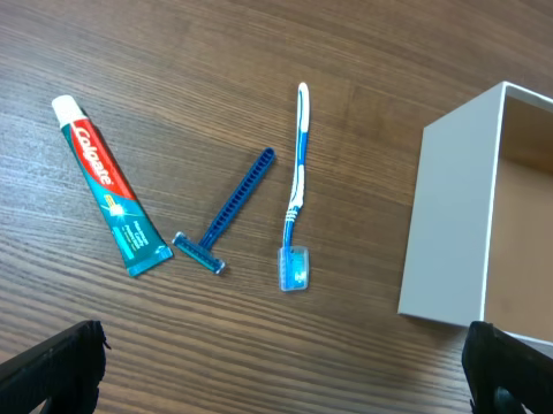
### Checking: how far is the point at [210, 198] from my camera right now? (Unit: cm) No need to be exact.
31 cm.

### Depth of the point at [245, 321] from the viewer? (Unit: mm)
302 mm.

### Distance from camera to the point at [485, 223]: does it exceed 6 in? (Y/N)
Y.

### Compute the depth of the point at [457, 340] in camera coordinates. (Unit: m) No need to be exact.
0.34 m.

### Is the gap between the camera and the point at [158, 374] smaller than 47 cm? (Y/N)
Y.

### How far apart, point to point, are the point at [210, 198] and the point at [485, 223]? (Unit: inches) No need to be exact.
8 in.

